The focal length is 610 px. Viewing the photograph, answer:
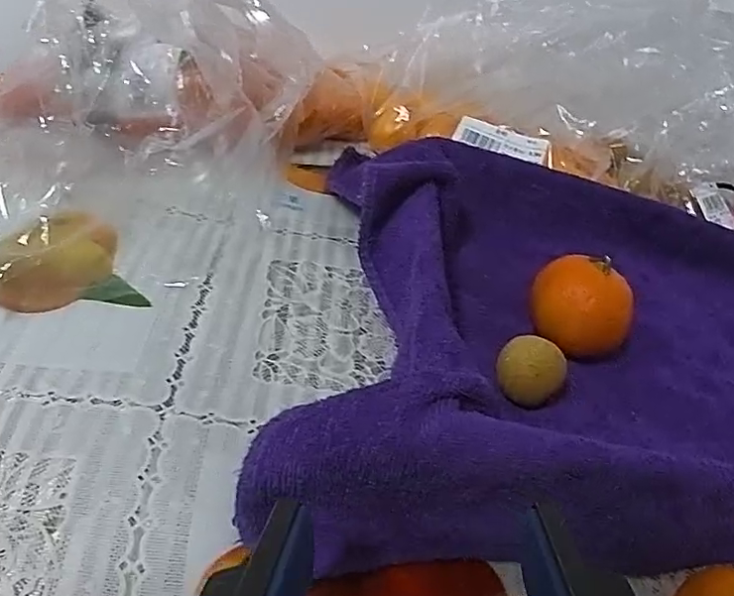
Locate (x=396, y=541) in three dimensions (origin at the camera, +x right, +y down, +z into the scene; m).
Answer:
(0.007, 0.062, 0.147)

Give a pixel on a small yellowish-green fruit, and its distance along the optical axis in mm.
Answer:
[530,371], 200 mm

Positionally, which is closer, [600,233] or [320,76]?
[600,233]

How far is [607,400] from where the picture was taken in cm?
22.0

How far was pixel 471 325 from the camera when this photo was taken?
0.242 m

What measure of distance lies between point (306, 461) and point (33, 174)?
0.552 feet

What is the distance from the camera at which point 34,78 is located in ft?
0.733

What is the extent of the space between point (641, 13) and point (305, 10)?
24.6cm

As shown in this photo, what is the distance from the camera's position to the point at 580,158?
1.168 feet

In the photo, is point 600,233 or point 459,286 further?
point 600,233

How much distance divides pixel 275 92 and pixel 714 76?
0.319 metres

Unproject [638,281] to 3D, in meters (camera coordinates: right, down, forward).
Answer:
(0.147, -0.011, 0.309)

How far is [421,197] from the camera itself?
25.3 cm

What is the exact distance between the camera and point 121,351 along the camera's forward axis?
7.72 inches

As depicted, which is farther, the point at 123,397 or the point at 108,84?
the point at 108,84

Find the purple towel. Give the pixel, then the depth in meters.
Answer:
[674, 369], 0.247 meters

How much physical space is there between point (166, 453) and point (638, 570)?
0.481 feet

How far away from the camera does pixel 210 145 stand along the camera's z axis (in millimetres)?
290

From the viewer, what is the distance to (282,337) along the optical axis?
0.718 ft

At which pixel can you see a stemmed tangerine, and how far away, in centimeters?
[582,306], 22.2 centimeters
